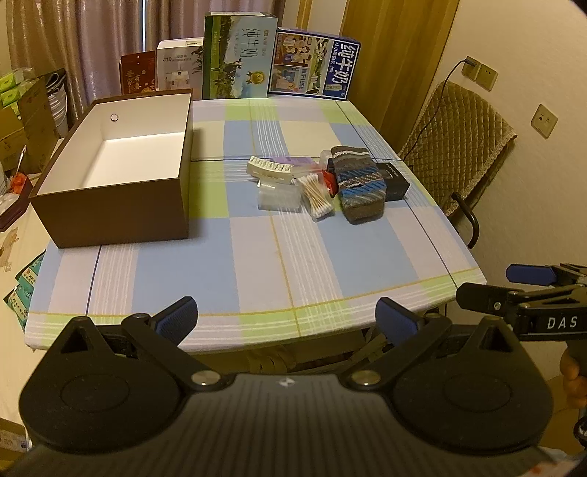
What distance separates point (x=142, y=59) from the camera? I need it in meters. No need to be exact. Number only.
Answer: 0.57
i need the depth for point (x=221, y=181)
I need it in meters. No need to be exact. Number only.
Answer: 0.50
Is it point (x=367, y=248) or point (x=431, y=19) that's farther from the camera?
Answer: point (x=431, y=19)
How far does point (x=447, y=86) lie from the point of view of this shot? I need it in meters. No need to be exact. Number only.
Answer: 0.83
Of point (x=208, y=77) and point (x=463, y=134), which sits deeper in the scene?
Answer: point (x=463, y=134)
